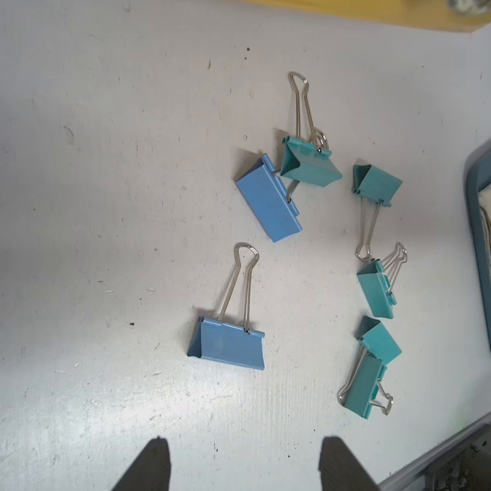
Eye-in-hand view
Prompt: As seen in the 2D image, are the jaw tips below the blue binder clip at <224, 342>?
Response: Yes.

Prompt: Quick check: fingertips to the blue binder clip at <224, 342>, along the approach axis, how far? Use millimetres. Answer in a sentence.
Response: The axial distance from the jaws to the blue binder clip at <224, 342> is 97 millimetres.

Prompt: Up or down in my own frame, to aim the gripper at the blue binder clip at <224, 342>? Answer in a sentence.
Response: To aim directly at the blue binder clip at <224, 342>, the end effector must shift, in its own frame, down.

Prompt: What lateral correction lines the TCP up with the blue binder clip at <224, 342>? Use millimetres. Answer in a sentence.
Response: Measured left/right from the fingertips, the blue binder clip at <224, 342> sits 3 millimetres to the left.

